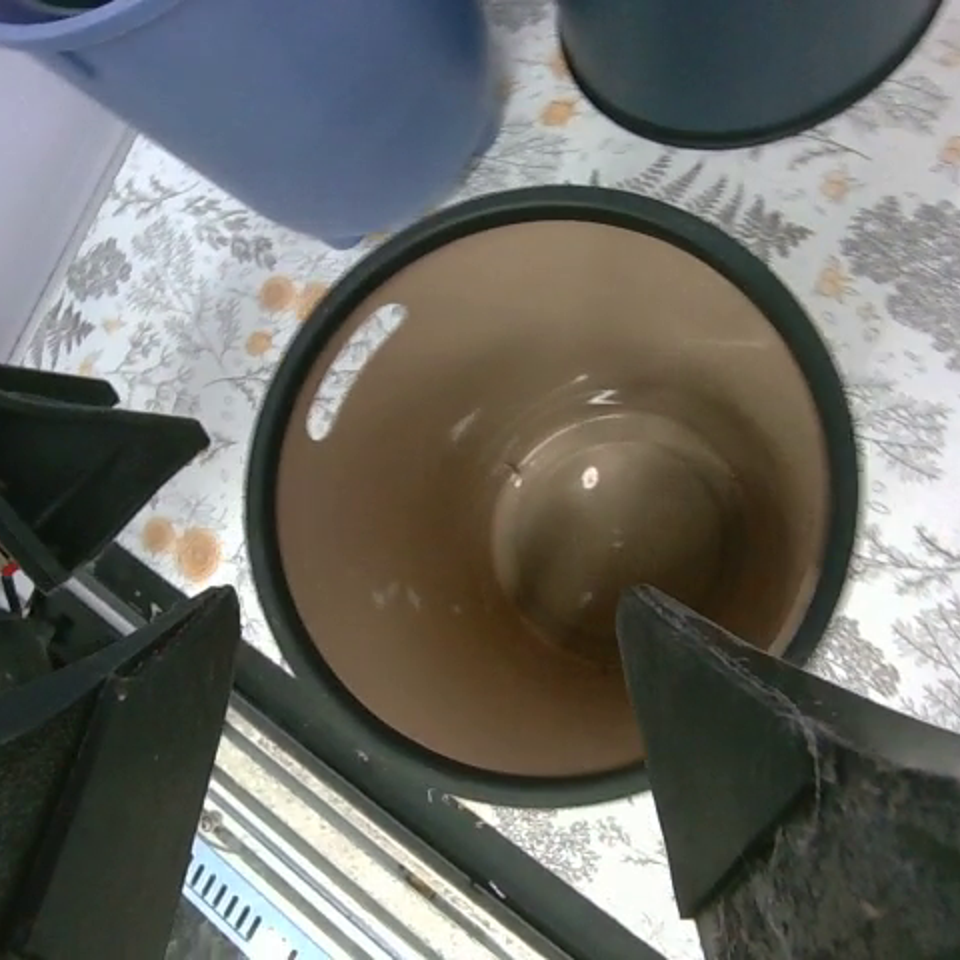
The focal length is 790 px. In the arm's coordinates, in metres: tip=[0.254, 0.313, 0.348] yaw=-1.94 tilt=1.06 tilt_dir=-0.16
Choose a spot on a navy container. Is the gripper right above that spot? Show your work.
Navy container: pixel (693, 71)
Spot straight below the gripper: (637, 596)
Offset right in the image ≈ 0.050 m
Offset up in the image ≈ 0.282 m
Image right, in the arm's axes = (cos(yaw), sin(yaw)) = (cos(-1.94), sin(-1.94)) = (-0.361, -0.933)
Image up, in the arm's axes = (-sin(yaw), cos(yaw)) = (0.933, -0.361)
Move = offset right × image right + offset up × image up = 0.050 × (-0.361, -0.933) + 0.282 × (0.933, -0.361) = (0.245, -0.148) m
New position = tip + move = (0.254, 0.313) + (0.245, -0.148) = (0.499, 0.165) m
Distance to move = √(0.245² + (-0.148)²) = 0.286 m
Lined up (within 0.02 m)? 0.286 ≥ 0.02, so no
